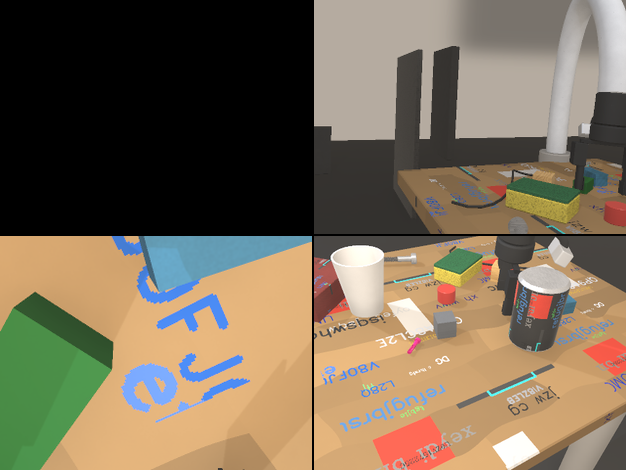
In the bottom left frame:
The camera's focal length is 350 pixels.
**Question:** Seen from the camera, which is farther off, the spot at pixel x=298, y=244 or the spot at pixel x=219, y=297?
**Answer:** the spot at pixel x=219, y=297

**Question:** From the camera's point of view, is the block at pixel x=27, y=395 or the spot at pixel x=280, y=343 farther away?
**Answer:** the spot at pixel x=280, y=343

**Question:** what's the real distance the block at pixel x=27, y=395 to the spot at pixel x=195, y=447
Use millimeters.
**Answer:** roughly 58 millimetres

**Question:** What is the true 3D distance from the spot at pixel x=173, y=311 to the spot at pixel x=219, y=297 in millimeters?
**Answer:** roughly 12 millimetres

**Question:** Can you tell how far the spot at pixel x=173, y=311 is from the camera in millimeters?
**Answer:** roughly 97 millimetres

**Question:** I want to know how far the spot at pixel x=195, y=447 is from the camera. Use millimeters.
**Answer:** roughly 111 millimetres

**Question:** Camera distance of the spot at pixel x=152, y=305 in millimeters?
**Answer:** roughly 96 millimetres

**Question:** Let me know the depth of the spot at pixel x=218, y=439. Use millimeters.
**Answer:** roughly 111 millimetres

